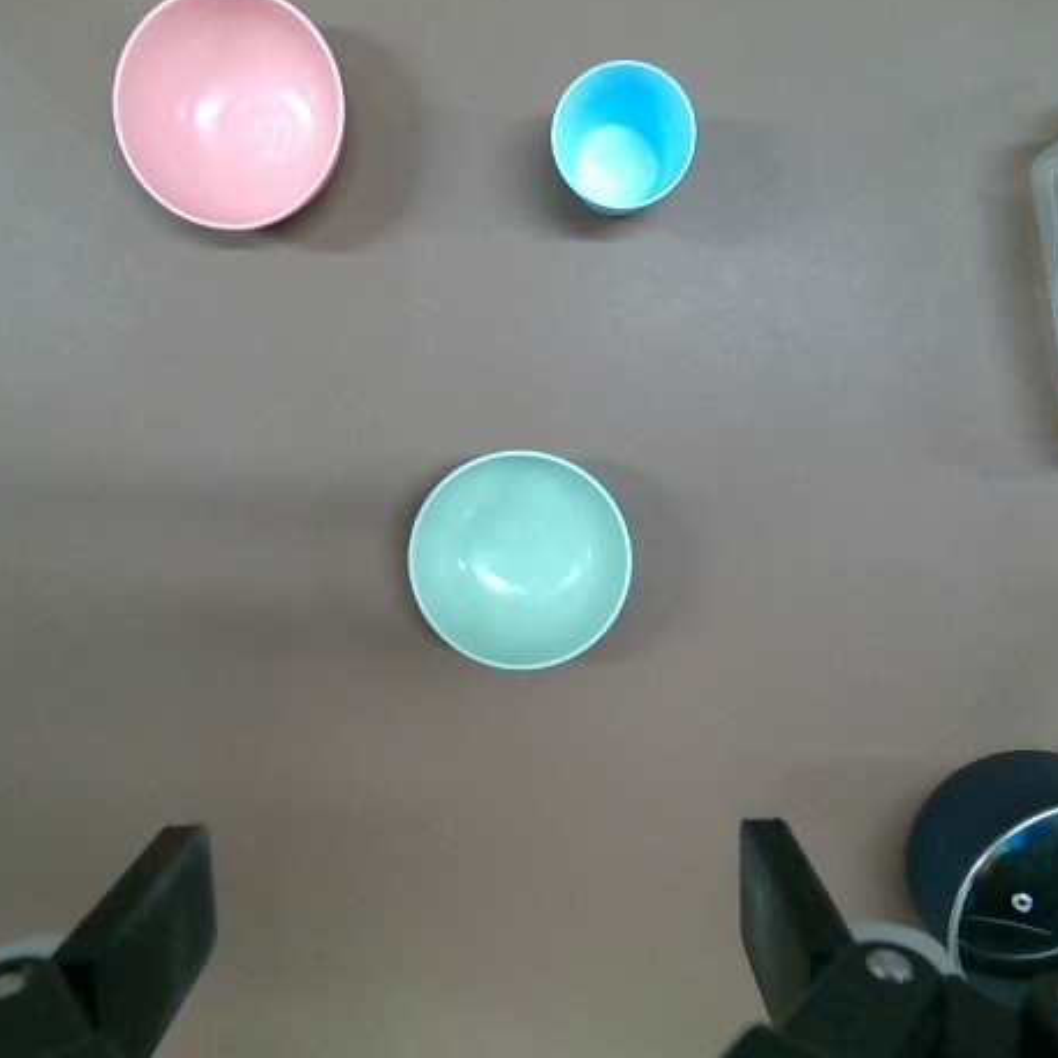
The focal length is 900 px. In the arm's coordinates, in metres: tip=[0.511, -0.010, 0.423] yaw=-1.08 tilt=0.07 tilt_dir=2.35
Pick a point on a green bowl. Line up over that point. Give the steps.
Green bowl: at (519, 542)
Spot straight below the gripper: (560, 511)
Error right in the image: about -0.027 m
Error up in the image: about -0.021 m
Image right, in the arm's axes = (cos(yaw), sin(yaw)) = (cos(-1.08), sin(-1.08)) = (0.471, -0.882)
Image up, in the arm's axes = (-sin(yaw), cos(yaw)) = (0.882, 0.471)
Move = error right * image right + error up * image up = -0.027 * (0.471, -0.882) + (-0.021) * (0.882, 0.471) = (-0.031, 0.014) m
Goal = tip + move = (0.511, -0.010) + (-0.031, 0.014) = (0.480, 0.004) m
Distance to move = sqrt((-0.031)^2 + 0.014^2) = 0.034 m
Lined up to begin with (within 0.02 m)? 0.034 >= 0.02, so no
